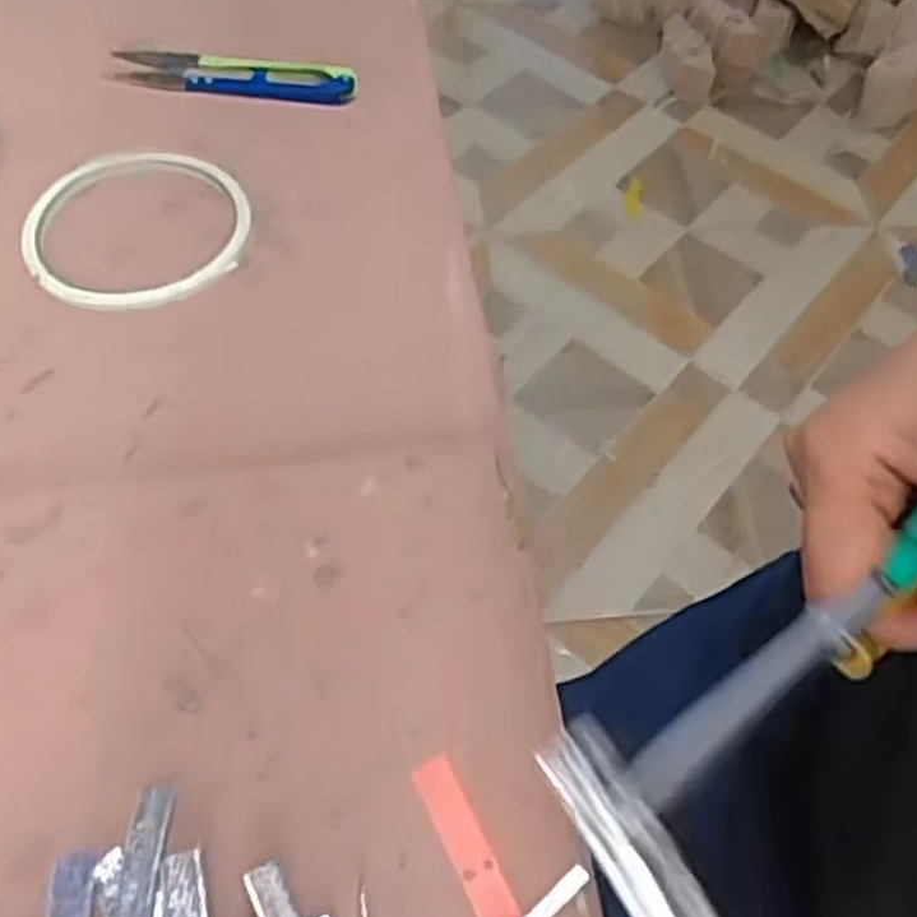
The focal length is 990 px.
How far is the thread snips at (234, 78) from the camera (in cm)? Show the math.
Endpoints: (112, 55), (357, 78)
Real size ≈ 12.0 cm
Size in the image = √((357 − 112)² + (78 − 55)²) = 246 px
Depth = focal length × real size ÷ size in the image = 990 × 12.0 ÷ 246 = 48.3 cm
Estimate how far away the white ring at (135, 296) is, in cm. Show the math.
Endpoints: (20, 233), (251, 233)
Real size ≈ 9.7 cm
Size in the image = 251 − 20 = 231 px
Depth = focal length × real size ÷ size in the image = 990 × 9.7 ÷ 231 = 41.6 cm
